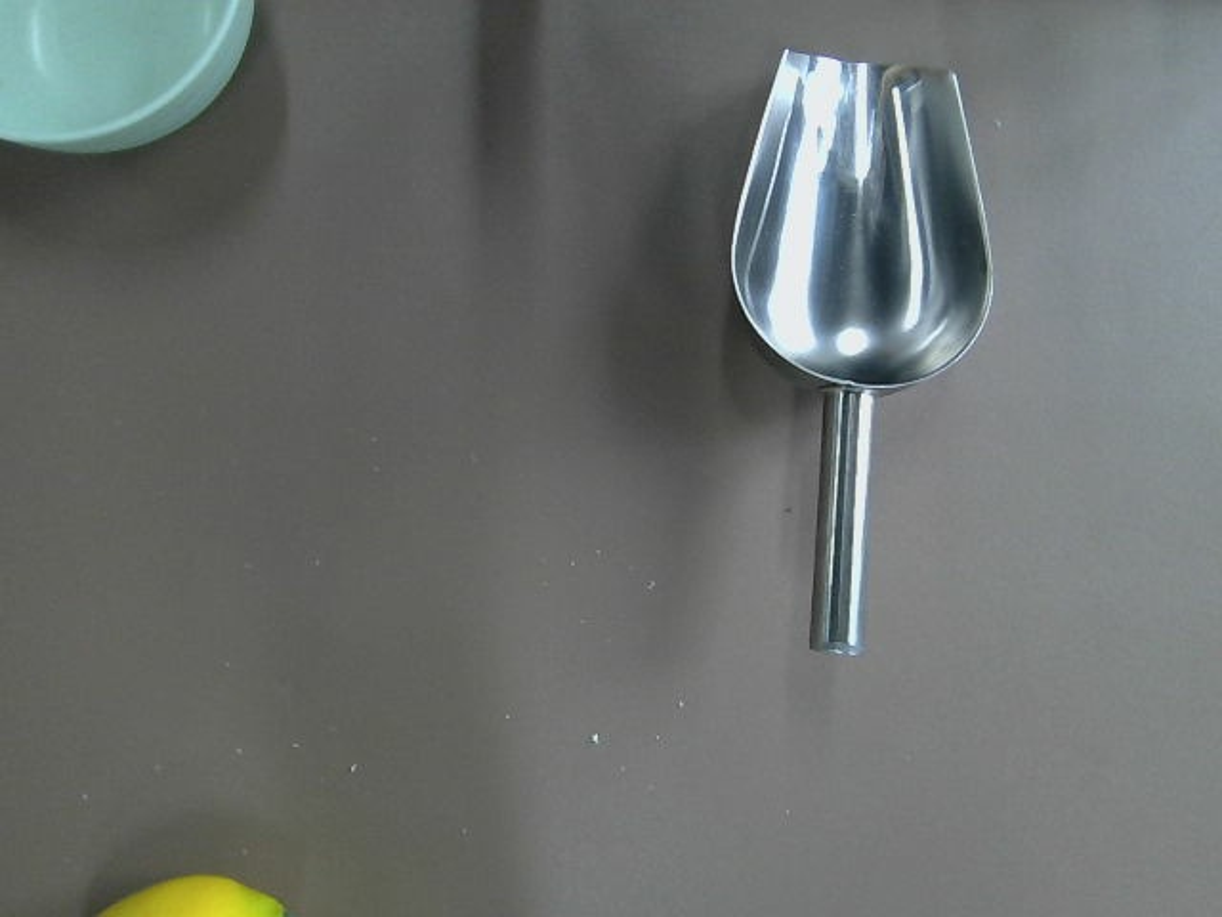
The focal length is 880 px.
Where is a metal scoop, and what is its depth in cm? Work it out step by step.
Location: (863, 276)
Edge pixels: (862, 63), (862, 650)
Apparent span = 650 - 63 = 587 px
True span ≈ 23.2 cm
Distance from the camera = focal length × true span / apparent span = 880 × 23.2 / 587 = 34.8 cm
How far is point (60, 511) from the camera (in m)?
0.351
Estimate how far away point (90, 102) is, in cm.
34.7
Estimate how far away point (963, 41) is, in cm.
36.7
